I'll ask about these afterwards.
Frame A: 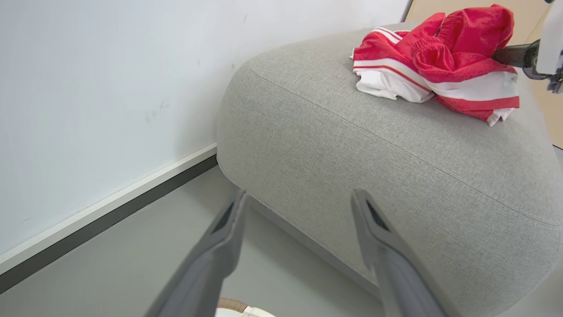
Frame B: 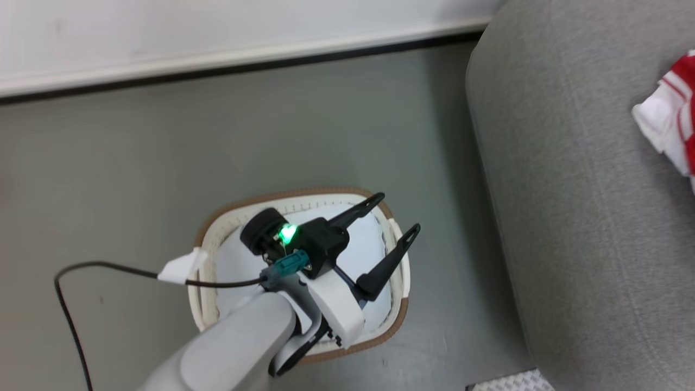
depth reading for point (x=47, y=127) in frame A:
35.9 cm.
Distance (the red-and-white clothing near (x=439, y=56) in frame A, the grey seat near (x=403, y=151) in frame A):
13.3 cm.
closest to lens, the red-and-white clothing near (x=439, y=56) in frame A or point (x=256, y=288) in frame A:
The red-and-white clothing near (x=439, y=56) in frame A.
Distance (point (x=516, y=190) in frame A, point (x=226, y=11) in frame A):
55.3 cm.
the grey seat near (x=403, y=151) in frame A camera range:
32.1 cm.
